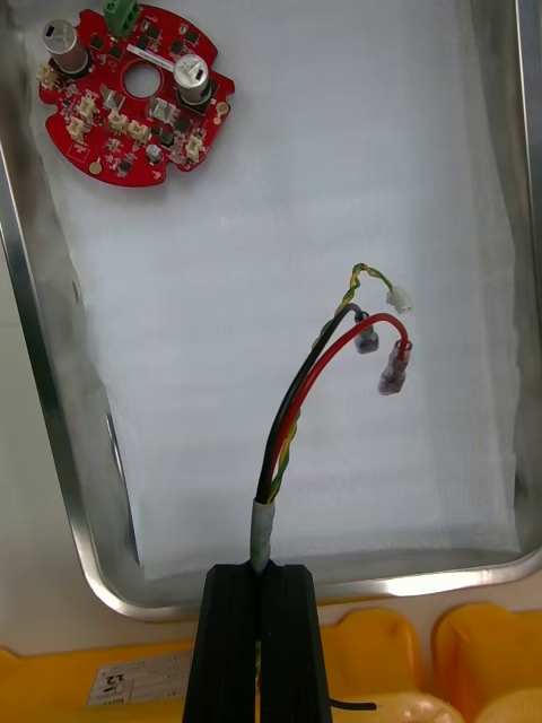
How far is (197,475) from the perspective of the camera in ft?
0.83

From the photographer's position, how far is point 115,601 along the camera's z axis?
0.24m

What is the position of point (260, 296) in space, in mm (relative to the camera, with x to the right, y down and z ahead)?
(-1, -35, 239)

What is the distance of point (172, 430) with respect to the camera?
0.25 m

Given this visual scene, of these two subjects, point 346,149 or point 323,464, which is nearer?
point 346,149

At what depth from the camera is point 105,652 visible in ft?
0.91

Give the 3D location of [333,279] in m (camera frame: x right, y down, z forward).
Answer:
(0.038, -0.043, 0.236)

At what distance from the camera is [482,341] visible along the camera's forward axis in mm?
238

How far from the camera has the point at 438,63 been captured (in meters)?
0.22

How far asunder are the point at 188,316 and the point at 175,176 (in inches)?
2.87

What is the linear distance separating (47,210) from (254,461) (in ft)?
0.57

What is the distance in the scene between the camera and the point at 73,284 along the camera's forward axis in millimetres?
240

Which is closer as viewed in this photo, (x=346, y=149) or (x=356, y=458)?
(x=346, y=149)

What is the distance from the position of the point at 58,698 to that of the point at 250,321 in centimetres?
23.7

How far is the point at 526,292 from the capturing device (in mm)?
224

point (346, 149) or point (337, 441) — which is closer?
point (346, 149)

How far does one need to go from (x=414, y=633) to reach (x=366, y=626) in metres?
0.03
